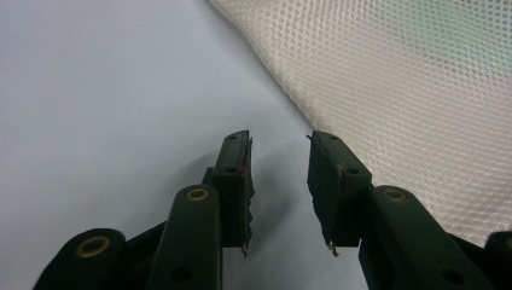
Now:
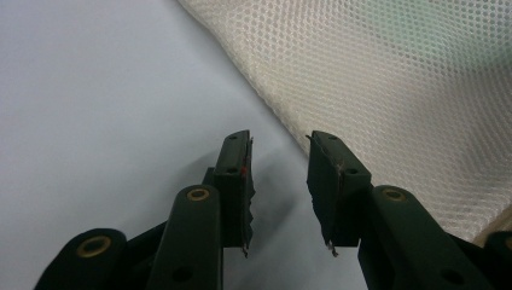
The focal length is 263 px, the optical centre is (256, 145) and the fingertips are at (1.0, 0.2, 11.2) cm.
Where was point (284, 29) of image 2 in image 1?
[310, 27]
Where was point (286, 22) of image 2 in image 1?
[313, 20]
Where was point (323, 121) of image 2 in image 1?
[346, 117]
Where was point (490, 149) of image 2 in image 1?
out of view
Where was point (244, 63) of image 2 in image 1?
[270, 59]
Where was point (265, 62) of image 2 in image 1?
[290, 58]
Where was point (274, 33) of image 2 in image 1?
[301, 31]
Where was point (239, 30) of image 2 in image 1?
[267, 27]
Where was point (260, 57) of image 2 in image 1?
[286, 53]
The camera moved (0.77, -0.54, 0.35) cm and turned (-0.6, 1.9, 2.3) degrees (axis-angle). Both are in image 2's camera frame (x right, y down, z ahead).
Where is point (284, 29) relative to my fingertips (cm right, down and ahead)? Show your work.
In image 1: (310, 27)
Lens distortion: small
Corrected for the turn = (310, 27) rotated by (0.6, -1.9, -2.3) degrees = (296, 22)
Disparity in x = 296 - 284 = 12 px
Pixels from centre = 296 - 256 = 40 px
Depth = (focal length × move right - pixels from centre × move ahead) / disparity = (263 × 0.77 - 40 × 0.35) / 12 = (202.51 - 14) / 12 = 188.51 / 12 = 15.7 cm
Right of the camera = (x - centre x) × depth / focal length = (284 - 256) × 15.7 / 263 = 1.7 cm
Down from the camera = (y - centre y) × depth / focal length = (29 - 145) × 15.7 / 263 = -6.9 cm
Offset = (right, down, depth) - fingertips = (1.7, -6.9, 15.7) - (1.0, 0.2, 11.2) = (0.7, -7.1, 4.5) cm
Is that point where the fingertips would close? no
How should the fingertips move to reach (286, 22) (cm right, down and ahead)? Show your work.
In image 1: (313, 20)
Lens distortion: small
Corrected for the turn = (313, 20) rotated by (0.6, -1.9, -2.3) degrees = (299, 15)
Disparity in x = 299 - 286 = 13 px
Pixels from centre = 299 - 256 = 43 px
Depth = (focal length × move right - pixels from centre × move ahead) / disparity = (263 × 0.77 - 43 × 0.35) / 13 = (202.51 - 15.05) / 13 = 187.46 / 13 = 14.4 cm
Right of the camera = (x - centre x) × depth / focal length = (286 - 256) × 14.4 / 263 = 1.6 cm
Down from the camera = (y - centre y) × depth / focal length = (22 - 145) × 14.4 / 263 = -6.7 cm
Offset = (right, down, depth) - fingertips = (1.6, -6.7, 14.4) - (1.0, 0.2, 11.2) = (0.6, -6.9, 3.2) cm
Is that point where the fingertips would close? no
